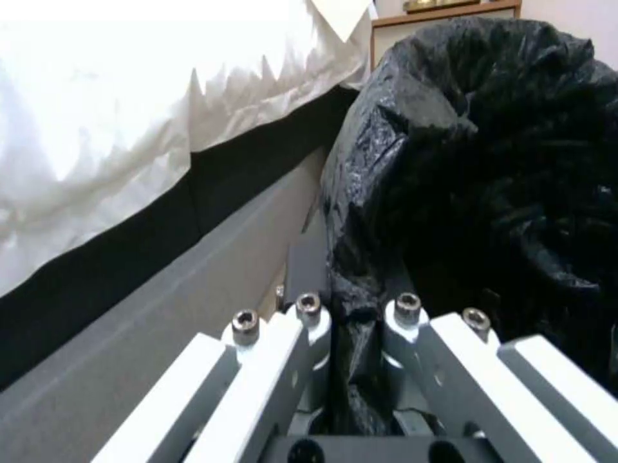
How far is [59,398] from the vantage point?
0.371 m

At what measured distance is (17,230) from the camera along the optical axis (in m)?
0.317

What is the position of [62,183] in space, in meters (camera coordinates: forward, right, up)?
(0.329, -0.258, 0.038)

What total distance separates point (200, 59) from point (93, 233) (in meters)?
0.232

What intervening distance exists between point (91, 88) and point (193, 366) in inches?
14.62

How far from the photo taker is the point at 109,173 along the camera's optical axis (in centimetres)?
36.9

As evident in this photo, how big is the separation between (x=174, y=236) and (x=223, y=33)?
0.261 m

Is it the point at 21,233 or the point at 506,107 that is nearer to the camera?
the point at 506,107

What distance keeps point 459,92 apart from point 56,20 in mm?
400

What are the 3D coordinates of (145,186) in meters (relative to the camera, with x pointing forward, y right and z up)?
(0.417, -0.215, 0.044)

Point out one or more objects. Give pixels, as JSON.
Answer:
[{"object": "bin", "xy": [476, 180]}]

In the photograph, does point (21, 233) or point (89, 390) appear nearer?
point (21, 233)

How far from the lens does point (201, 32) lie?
468mm

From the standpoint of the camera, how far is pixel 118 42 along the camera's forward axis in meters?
0.372

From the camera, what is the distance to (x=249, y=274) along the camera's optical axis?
2.197 ft

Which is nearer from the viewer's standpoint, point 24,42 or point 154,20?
point 24,42

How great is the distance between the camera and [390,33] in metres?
0.935

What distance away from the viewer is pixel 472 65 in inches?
5.42
